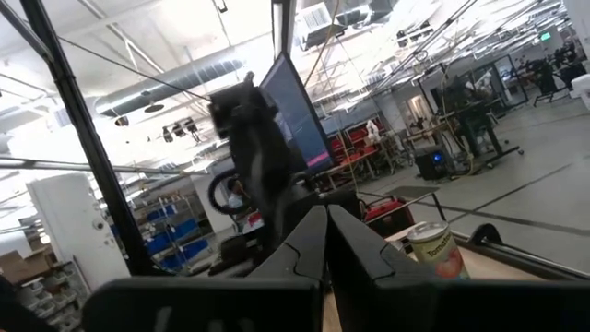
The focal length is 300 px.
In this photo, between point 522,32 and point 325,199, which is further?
point 522,32

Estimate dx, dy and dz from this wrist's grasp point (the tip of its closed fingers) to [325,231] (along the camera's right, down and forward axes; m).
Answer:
(-0.003, -0.001, -0.026)

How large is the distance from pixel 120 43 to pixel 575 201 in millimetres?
4793

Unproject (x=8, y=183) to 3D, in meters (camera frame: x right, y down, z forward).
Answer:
(-3.889, 0.193, 3.963)

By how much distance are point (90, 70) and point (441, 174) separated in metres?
5.165

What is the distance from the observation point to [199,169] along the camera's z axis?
16.866ft

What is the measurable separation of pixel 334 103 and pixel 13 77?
13.720ft

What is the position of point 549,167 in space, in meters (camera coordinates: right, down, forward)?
(3.020, -0.015, 3.560)

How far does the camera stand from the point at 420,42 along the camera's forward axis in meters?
5.015

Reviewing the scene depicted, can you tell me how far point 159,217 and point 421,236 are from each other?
5.008 meters

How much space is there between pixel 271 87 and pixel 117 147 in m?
4.433

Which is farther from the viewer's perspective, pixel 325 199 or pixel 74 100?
pixel 74 100

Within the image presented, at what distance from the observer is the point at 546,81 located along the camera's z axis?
4.770 metres

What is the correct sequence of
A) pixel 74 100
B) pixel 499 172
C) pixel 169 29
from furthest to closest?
1. pixel 499 172
2. pixel 169 29
3. pixel 74 100

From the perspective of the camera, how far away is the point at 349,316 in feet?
0.244

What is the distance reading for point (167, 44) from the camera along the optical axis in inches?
142.76

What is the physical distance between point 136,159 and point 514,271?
5.219 m

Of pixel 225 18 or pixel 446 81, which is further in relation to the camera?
pixel 446 81

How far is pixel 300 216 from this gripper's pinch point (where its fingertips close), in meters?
0.225

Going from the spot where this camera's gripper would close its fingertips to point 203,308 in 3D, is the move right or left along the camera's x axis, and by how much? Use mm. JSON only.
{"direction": "left", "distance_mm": 22}

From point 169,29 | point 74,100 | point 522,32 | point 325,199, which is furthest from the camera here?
point 522,32

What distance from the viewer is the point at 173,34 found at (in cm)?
349.7

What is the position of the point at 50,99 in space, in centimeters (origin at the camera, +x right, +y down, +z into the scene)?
(-292.3, -81.6, 347.0)

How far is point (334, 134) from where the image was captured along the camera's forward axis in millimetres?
5337

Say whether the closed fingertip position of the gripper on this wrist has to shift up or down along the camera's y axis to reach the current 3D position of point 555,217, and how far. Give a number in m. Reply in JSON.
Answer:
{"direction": "down", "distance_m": 0.396}

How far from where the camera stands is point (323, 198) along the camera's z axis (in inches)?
15.45

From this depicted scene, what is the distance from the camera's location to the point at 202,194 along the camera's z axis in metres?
5.072
